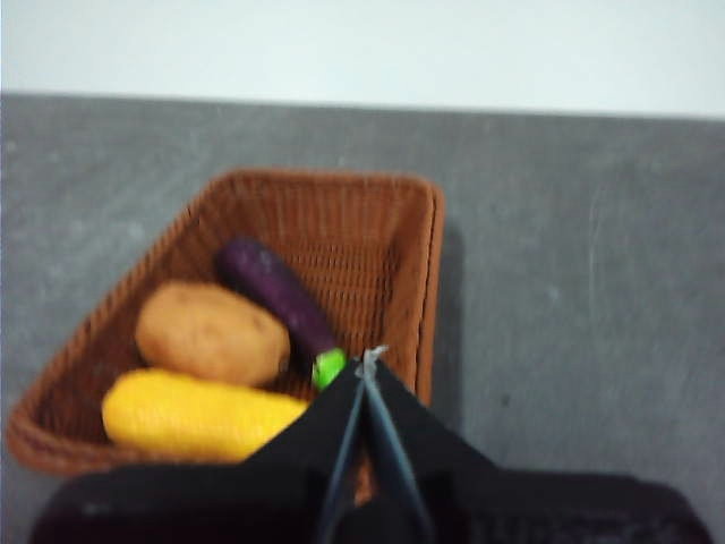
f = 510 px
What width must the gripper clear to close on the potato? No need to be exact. That'd be about 0.05 m.
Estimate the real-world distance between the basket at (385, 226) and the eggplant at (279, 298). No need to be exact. That's roughly 0.14 m.
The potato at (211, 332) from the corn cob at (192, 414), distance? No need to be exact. That's roughly 0.04 m.
